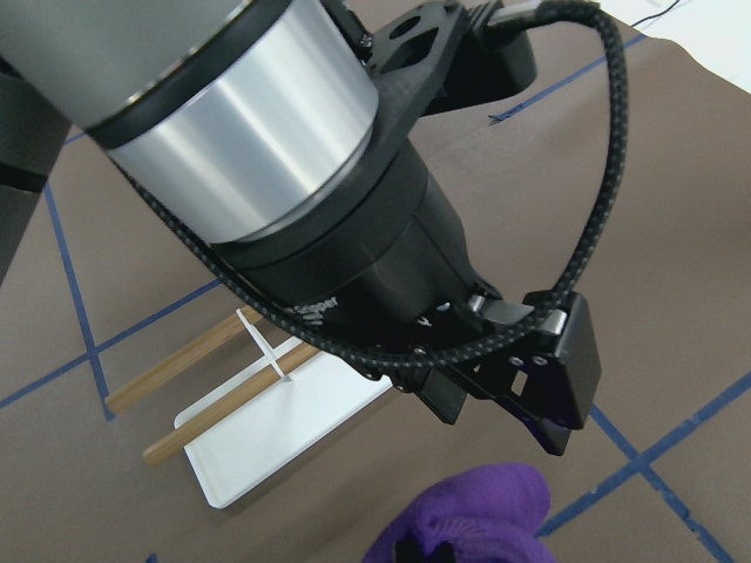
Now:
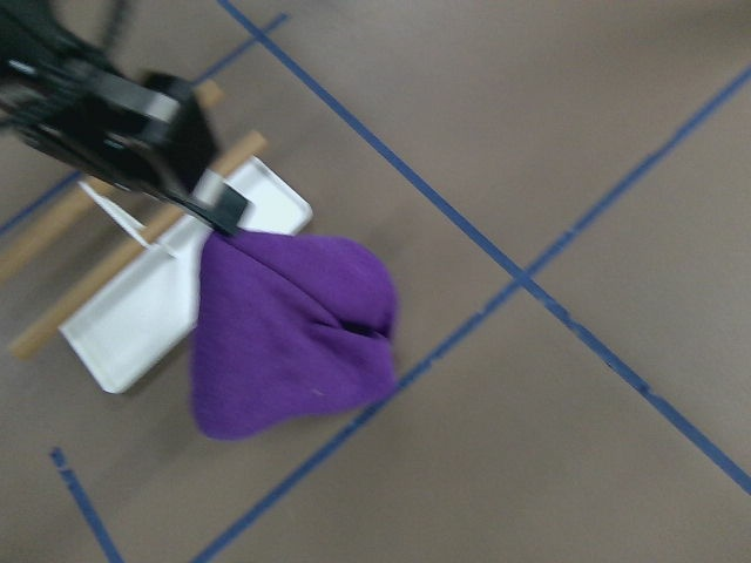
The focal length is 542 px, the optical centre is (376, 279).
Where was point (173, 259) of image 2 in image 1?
[290, 383]
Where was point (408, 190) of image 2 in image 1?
hidden
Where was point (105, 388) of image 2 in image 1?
[209, 502]
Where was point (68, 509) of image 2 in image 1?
out of view
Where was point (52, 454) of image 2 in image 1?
[147, 559]
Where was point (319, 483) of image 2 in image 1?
out of view
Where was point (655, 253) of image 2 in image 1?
out of view
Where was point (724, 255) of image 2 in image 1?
out of view
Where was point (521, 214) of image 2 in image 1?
[641, 395]
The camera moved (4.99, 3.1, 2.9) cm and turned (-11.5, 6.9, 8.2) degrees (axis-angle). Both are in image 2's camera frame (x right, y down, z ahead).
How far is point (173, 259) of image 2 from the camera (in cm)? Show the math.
In image 1: (290, 383)
Lens distortion: small
Without the rotation = (290, 383) rotated by (11.5, -6.9, -8.2) degrees = (232, 290)
Parallax in x = 232 - 173 = 59 px
Pixels from centre = 232 - 376 = -144 px
Depth = (focal length · move right - pixels from centre · move ahead) / parallax = (542 · 4.99 - (-144) · 2.9) / 59 = (2704.58 - (-417.6)) / 59 = 3122.18 / 59 = 52.9 cm
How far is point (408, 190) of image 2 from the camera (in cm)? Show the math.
In image 1: hidden, so can't triangulate
Depth ≈ 50.8 cm
